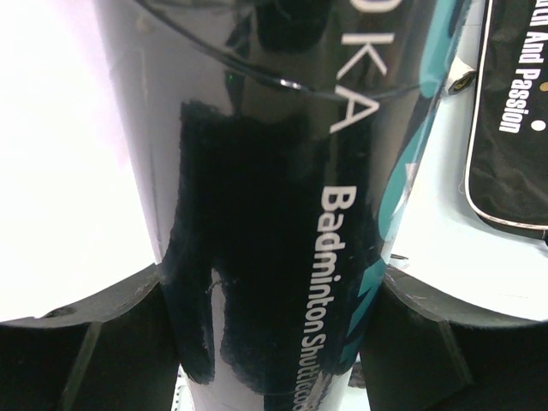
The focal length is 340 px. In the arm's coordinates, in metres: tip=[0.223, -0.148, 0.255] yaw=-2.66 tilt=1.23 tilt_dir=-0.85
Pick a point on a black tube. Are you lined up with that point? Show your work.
Black tube: at (278, 117)
Where the gripper would land if it went straight down: (402, 278)
Offset right in the image ~ 0.056 m, after correcting for the viewing angle (in raw pixels, the point is left of the landing spot)
Offset up in the image ~ 0.006 m
Image right, in the arm's axes = (cos(yaw), sin(yaw)) = (cos(-2.66), sin(-2.66)) = (-0.886, -0.463)
Image up, in the arm's axes = (-sin(yaw), cos(yaw)) = (0.463, -0.886)
Move = offset right * image right + offset up * image up = 0.056 * (-0.886, -0.463) + 0.006 * (0.463, -0.886) = (-0.047, -0.031) m
Target = tip + move = (0.223, -0.148) + (-0.047, -0.031) = (0.176, -0.179) m
Length of the move = sqrt((-0.047)**2 + (-0.031)**2) = 0.056 m
Lined up (within 0.02 m)? 0.056 >= 0.02, so no
